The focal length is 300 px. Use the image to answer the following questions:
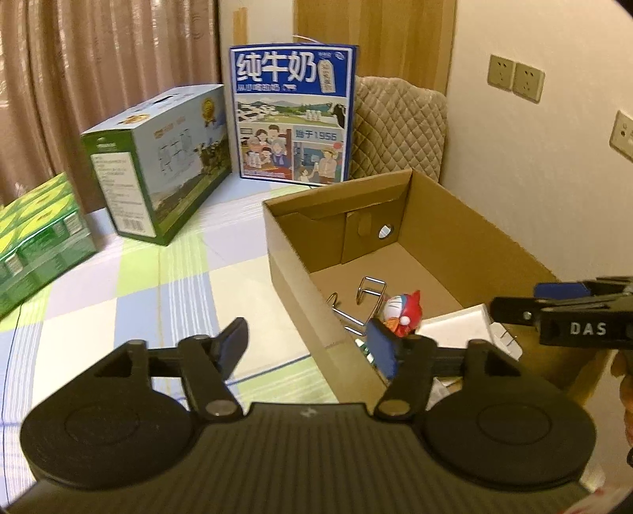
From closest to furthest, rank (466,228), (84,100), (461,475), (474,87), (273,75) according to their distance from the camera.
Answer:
(461,475) < (466,228) < (273,75) < (474,87) < (84,100)

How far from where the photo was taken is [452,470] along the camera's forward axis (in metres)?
0.039

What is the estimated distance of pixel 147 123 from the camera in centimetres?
33.3

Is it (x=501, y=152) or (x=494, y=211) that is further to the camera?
(x=494, y=211)

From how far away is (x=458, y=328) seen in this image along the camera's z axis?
0.286 m

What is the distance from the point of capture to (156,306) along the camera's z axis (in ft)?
1.150

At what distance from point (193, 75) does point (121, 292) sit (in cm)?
118.0

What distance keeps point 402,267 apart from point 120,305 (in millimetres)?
406

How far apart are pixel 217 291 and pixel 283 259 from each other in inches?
5.65

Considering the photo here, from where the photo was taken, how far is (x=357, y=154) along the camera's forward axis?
0.650m

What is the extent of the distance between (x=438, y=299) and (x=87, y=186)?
1462 millimetres

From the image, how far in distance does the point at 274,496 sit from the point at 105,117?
4.862ft

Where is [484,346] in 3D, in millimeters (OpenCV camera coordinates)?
(57, 31, 82)

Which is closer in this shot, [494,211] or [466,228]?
[466,228]

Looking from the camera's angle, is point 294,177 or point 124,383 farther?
point 294,177

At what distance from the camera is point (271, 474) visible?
4.2cm

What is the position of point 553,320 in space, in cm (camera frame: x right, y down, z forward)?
(12.6, 3.5, 11.2)

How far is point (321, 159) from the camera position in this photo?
536mm

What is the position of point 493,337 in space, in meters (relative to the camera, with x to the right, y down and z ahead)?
(0.202, 0.093, 0.269)

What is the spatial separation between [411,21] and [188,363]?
0.831m

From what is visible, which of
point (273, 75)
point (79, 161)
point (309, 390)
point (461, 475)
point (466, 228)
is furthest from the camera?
point (79, 161)

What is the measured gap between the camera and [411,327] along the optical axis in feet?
0.991

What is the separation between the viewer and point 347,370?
0.207 metres
